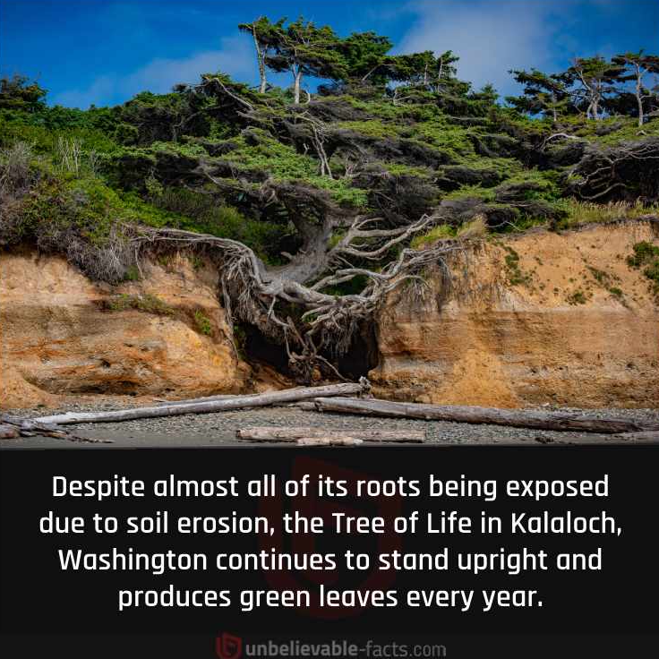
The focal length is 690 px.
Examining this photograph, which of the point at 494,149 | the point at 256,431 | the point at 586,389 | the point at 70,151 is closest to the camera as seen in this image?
the point at 256,431

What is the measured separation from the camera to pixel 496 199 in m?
18.3

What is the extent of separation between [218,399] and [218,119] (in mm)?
9591

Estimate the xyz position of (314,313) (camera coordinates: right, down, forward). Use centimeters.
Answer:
(-40, -42, 1859)

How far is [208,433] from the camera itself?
40.8 feet

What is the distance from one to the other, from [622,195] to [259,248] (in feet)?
35.5

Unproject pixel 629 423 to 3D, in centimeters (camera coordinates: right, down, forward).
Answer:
(530, 167, 1225)

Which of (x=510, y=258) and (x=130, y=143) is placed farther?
(x=130, y=143)

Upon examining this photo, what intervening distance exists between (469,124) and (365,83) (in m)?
3.69

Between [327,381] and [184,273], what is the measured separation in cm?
483

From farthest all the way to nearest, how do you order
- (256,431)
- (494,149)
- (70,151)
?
(494,149), (70,151), (256,431)

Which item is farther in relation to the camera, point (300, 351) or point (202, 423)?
point (300, 351)

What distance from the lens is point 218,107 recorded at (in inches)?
795

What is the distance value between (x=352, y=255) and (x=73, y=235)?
7.82 meters

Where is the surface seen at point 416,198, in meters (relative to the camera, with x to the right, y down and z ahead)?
(2.38, -3.57, 18.84)

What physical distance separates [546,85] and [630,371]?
12.8 m

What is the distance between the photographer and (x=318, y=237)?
63.7 feet

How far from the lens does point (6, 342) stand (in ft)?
48.9

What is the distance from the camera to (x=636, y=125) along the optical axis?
2023cm

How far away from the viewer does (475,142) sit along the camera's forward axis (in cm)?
2161

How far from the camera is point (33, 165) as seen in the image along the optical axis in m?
16.2

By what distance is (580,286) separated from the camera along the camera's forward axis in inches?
636
